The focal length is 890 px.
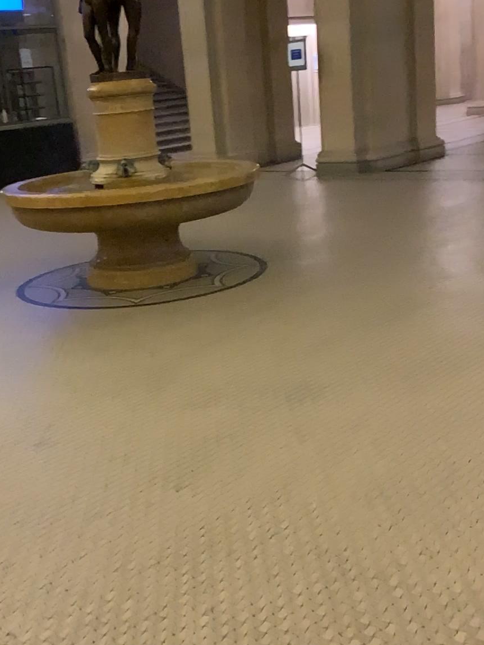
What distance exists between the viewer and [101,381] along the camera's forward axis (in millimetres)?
4556

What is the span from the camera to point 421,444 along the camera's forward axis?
3.53 m

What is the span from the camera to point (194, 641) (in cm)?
238

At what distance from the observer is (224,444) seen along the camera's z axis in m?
3.68

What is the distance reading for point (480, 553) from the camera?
271 cm

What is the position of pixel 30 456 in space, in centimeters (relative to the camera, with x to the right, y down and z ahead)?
(-89, 56, 370)

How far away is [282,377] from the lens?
4.43 m

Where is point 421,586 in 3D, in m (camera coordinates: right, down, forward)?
(0.51, 0.75, 2.56)

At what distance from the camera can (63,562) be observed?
2.84 metres

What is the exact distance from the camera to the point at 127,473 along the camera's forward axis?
3.47 m

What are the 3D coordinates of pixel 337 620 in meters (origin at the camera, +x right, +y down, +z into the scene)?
(0.26, 0.81, 2.43)

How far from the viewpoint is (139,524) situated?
10.0 ft
